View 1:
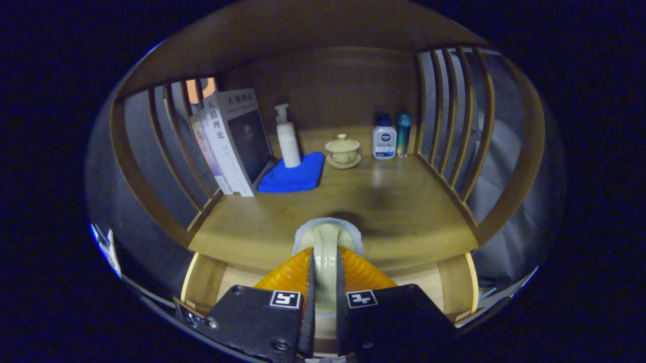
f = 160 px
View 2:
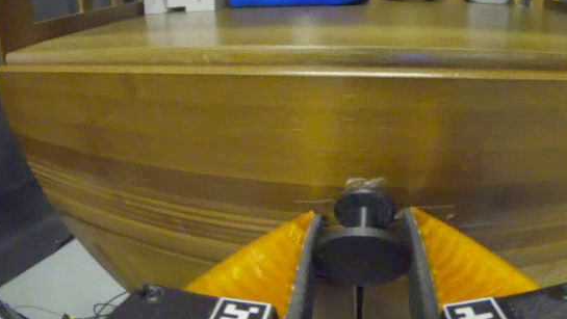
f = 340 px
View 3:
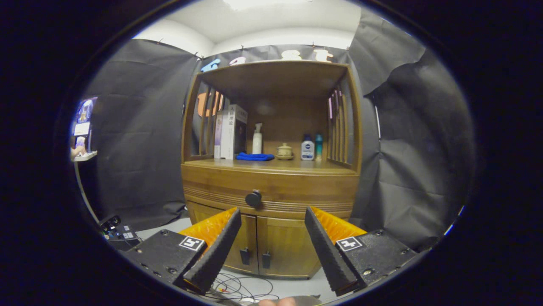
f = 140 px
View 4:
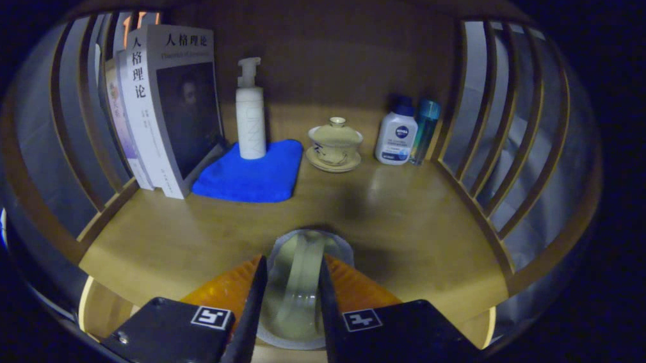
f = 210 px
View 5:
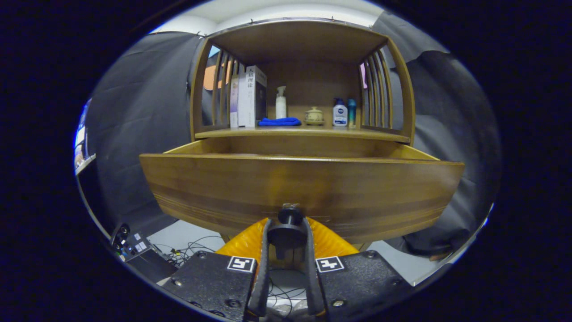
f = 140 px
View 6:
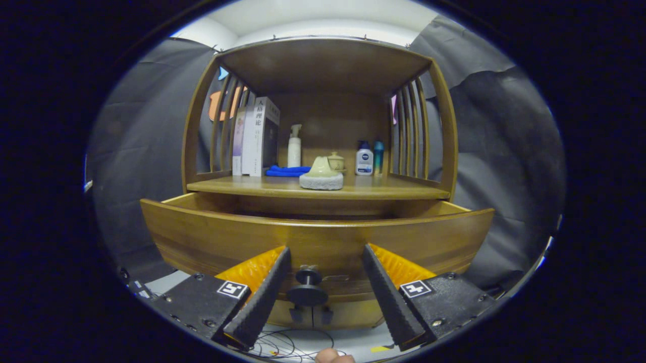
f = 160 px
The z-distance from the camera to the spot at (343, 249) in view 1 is 12.2 cm.
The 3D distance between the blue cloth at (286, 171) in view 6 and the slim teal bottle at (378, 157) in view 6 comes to 34.3 cm.
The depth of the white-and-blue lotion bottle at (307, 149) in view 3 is 65.1 cm.
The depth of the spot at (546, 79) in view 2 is 9.2 cm.
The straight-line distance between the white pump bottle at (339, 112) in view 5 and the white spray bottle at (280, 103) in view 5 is 25.0 cm.
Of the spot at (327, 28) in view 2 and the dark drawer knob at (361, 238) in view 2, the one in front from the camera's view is the dark drawer knob at (361, 238) in view 2.
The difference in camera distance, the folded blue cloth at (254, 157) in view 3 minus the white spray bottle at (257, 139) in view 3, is -9.8 cm.
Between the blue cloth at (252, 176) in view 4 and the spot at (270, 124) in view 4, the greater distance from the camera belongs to the spot at (270, 124) in view 4.
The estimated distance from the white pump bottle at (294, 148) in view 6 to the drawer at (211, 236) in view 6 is 45.2 cm.
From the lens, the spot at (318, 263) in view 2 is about 11.7 cm away.
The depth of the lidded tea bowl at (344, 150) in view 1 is 35.9 cm.
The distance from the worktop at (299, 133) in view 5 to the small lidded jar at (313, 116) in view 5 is 29.0 cm.
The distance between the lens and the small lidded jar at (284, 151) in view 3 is 62.0 cm.
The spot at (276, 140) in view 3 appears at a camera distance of 70.7 cm.
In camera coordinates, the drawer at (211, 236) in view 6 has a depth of 13.4 cm.
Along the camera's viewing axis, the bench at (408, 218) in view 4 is 24.4 cm out.
